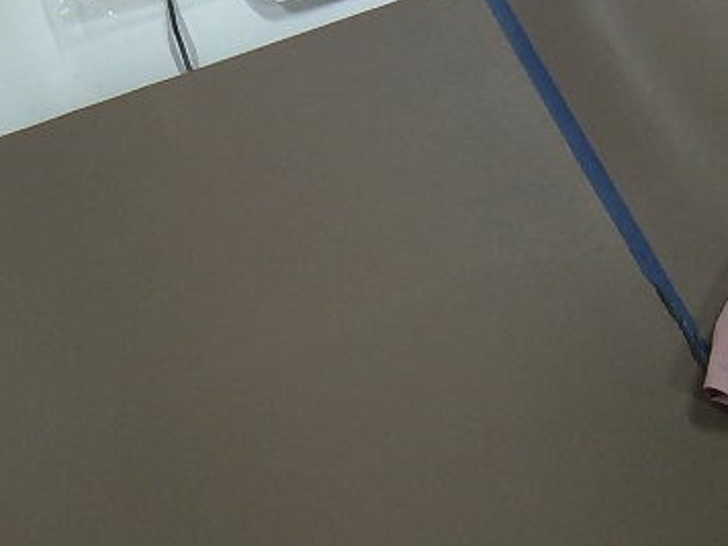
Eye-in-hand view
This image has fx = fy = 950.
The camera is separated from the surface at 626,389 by 449 millimeters.
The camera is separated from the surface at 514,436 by 437 millimeters.
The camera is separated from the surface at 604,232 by 482 millimeters.
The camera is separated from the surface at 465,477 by 428 millimeters.
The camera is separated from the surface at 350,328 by 454 millimeters.
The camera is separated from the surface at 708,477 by 434 millimeters.
